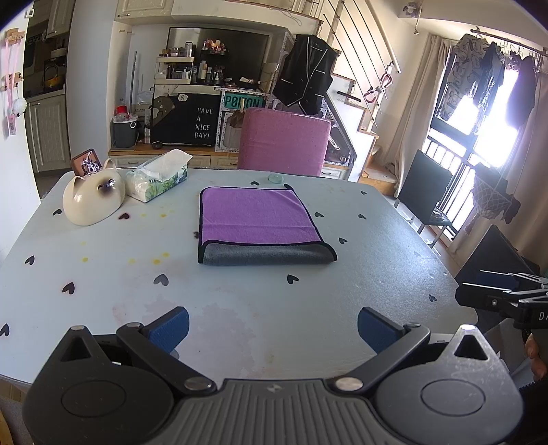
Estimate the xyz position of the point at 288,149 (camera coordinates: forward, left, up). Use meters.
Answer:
(2.022, -0.134, 0.835)

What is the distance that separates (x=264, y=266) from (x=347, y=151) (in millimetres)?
2310

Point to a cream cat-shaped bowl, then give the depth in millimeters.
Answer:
(93, 195), 462 millimeters

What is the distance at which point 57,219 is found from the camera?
47.4cm

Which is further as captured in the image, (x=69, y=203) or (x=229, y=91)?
(x=229, y=91)

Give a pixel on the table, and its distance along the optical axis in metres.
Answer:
[240, 301], 0.442 metres

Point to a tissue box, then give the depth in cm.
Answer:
(156, 178), 57.3 cm

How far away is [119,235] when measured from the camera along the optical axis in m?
0.492

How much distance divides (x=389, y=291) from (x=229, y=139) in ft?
6.563

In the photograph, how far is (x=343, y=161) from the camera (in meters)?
2.509

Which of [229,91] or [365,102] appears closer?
[229,91]

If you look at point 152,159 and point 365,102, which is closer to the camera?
point 152,159

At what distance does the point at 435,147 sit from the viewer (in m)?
2.393

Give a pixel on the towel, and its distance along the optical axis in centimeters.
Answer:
(259, 219), 63.3 centimeters

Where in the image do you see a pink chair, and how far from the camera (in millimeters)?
(284,142), 1977 millimeters

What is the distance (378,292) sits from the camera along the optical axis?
20.85 inches

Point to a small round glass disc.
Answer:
(276, 177)

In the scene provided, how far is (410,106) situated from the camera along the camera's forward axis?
244.2 cm

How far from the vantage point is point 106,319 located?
34.4 cm

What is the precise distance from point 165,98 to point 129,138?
492 mm

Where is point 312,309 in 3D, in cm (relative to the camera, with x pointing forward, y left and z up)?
(46.3, -7.4, -11.2)

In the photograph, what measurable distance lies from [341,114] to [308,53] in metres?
0.694

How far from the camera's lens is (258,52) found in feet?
6.341
